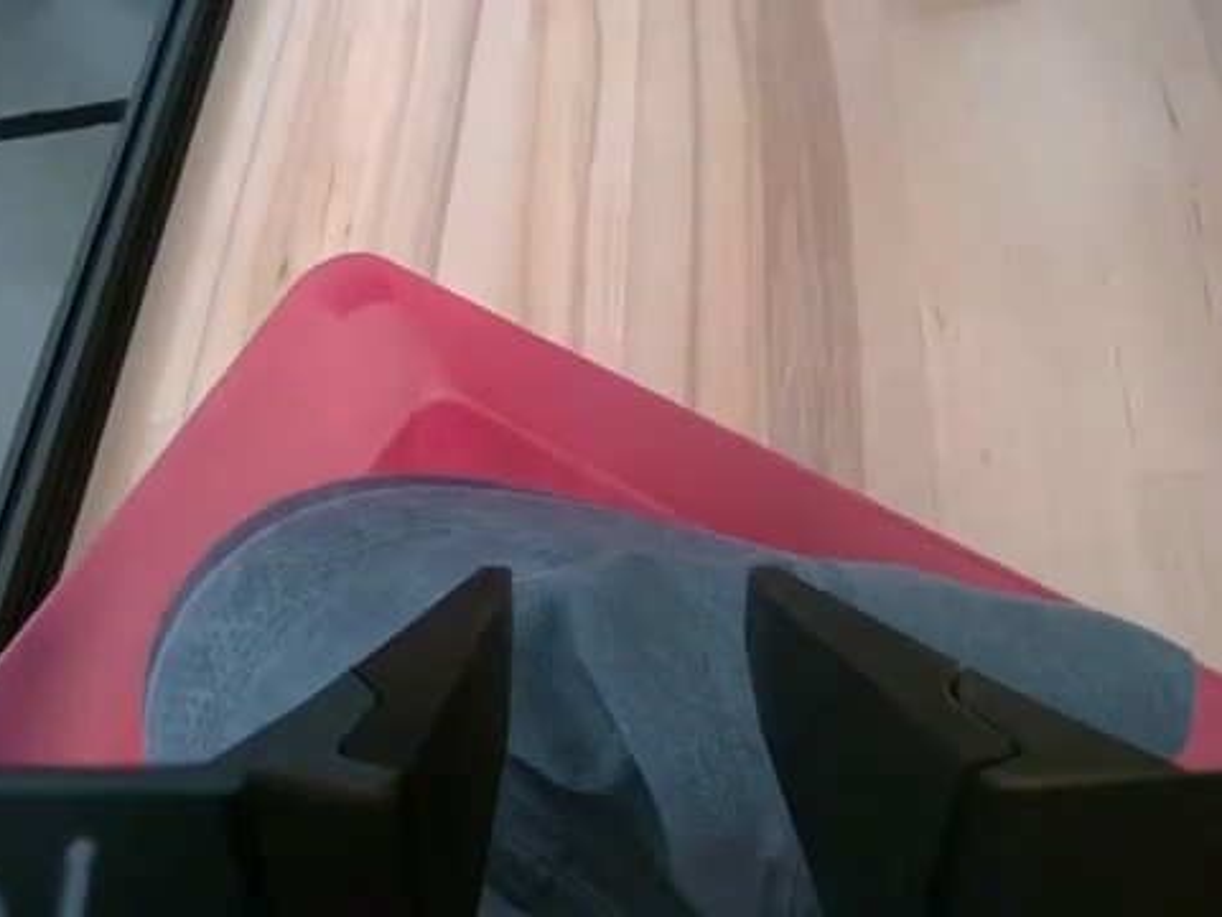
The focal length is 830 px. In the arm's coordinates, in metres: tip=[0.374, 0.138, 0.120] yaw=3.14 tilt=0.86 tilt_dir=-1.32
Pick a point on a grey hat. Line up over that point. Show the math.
Grey hat: pixel (604, 612)
Where the gripper would land: (672, 662)
Gap right in the picture ≈ -0.011 m
Gap up in the picture ≈ 0.008 m
Picture right, in the arm's axes = (cos(yaw), sin(yaw)) = (cos(3.14), sin(3.14)) = (-1.000, 0.002)
Picture up, in the arm's axes = (-sin(yaw), cos(yaw)) = (-0.002, -1.000)
Move = gap right × picture right + gap up × picture up = -0.011 × (-1.000, 0.002) + 0.008 × (-0.002, -1.000) = (0.011, -0.008) m
Target = tip + move = (0.374, 0.138) + (0.011, -0.008) = (0.385, 0.130) m
Distance to move = √(0.011² + (-0.008)²) = 0.014 m
Lined up before the move (within 0.02 m)? 0.014 < 0.02, so yes
